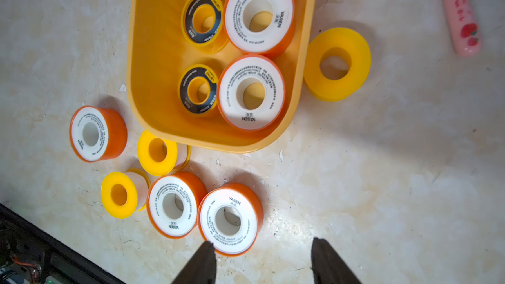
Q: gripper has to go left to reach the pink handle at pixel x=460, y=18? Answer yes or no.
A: No.
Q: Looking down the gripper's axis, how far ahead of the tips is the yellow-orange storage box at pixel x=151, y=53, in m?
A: Something like 0.157 m.
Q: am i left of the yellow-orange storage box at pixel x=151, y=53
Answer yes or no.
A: No.
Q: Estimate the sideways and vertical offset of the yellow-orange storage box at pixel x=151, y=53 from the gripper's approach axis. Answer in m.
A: Shift 0.122 m left and 0.078 m up.
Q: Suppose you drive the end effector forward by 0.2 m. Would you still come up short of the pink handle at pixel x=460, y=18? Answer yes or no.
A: No.
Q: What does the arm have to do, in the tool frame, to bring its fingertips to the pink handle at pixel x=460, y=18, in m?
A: You'd move 0.164 m right, 0.105 m up and 0.125 m forward.
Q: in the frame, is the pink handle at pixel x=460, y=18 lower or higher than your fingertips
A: The pink handle at pixel x=460, y=18 is higher in the frame.
